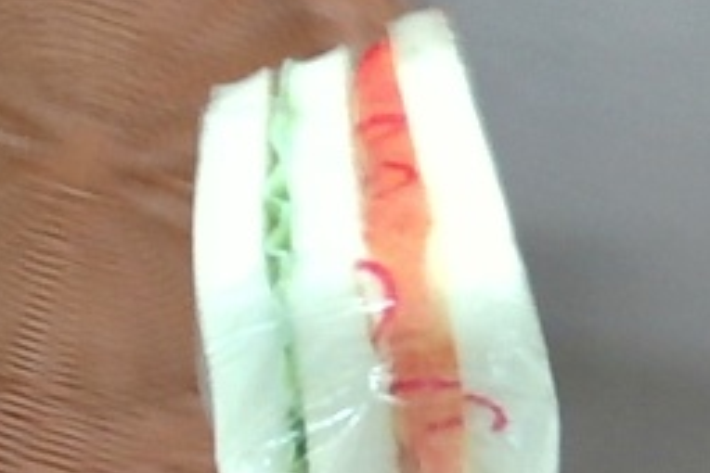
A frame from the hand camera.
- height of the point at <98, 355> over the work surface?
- about 0.6 inches
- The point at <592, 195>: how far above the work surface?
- about 0.0 inches
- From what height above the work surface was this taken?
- about 17.8 inches
